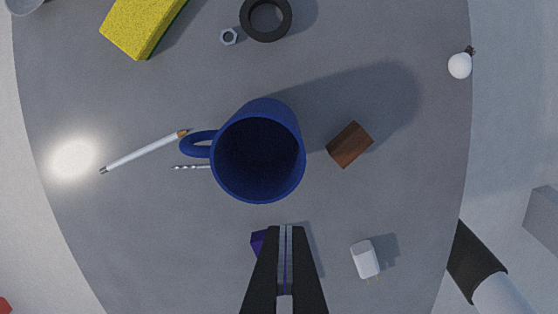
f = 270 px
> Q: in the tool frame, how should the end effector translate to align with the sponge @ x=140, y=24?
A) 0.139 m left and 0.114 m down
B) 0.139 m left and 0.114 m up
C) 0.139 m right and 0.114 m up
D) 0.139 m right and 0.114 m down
B
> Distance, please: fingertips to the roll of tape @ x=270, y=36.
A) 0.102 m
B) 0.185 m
B
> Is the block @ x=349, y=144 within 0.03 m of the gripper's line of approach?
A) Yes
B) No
B
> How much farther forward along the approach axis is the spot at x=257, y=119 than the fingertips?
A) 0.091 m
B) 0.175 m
B
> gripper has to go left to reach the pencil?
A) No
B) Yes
B
